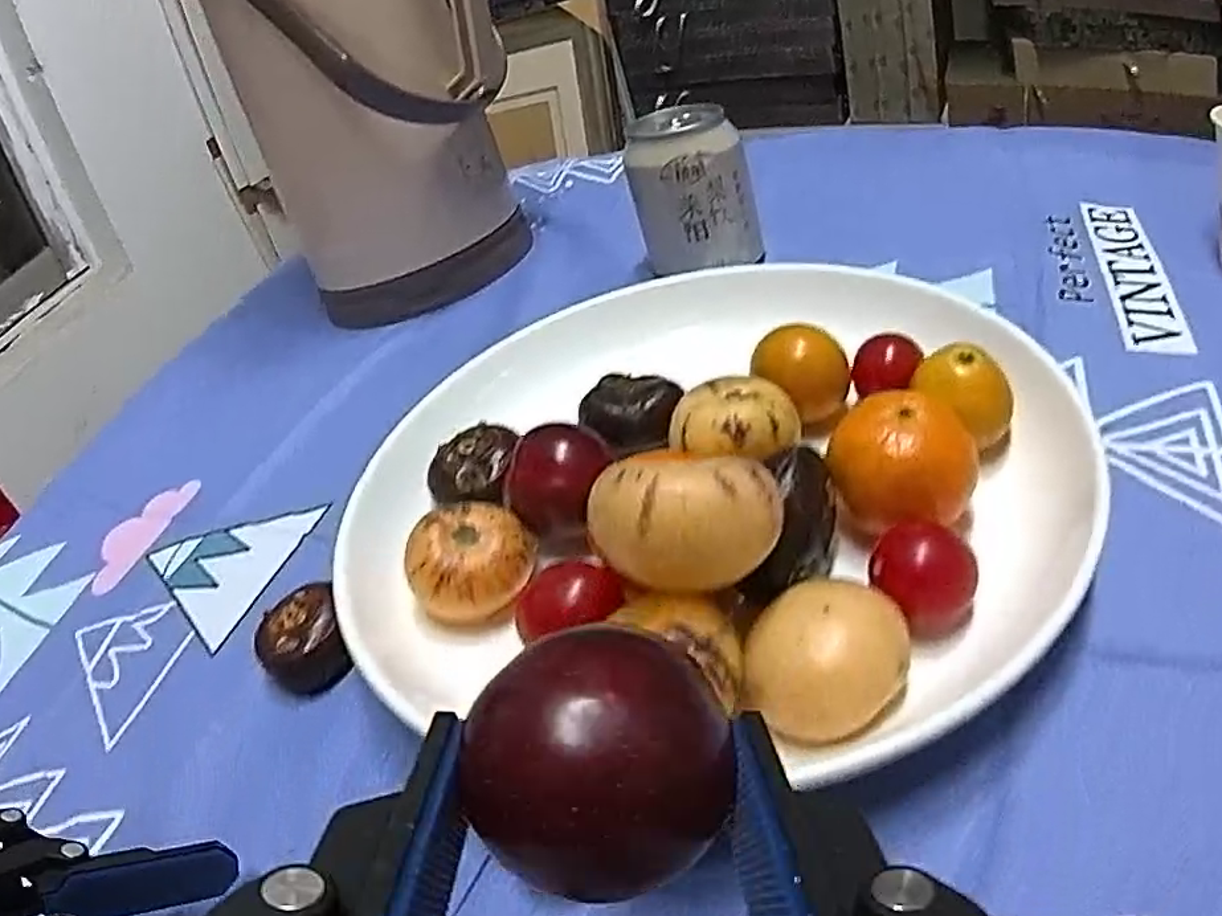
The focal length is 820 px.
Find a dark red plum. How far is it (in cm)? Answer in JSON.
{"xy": [595, 790], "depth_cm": 10.0}
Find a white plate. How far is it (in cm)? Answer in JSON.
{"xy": [1038, 618], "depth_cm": 18.1}
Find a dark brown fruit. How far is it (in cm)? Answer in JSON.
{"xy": [303, 641], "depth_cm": 26.9}
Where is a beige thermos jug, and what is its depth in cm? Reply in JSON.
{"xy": [356, 102], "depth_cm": 41.2}
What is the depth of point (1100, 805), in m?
0.169
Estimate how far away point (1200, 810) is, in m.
0.156
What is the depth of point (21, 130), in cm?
105.4
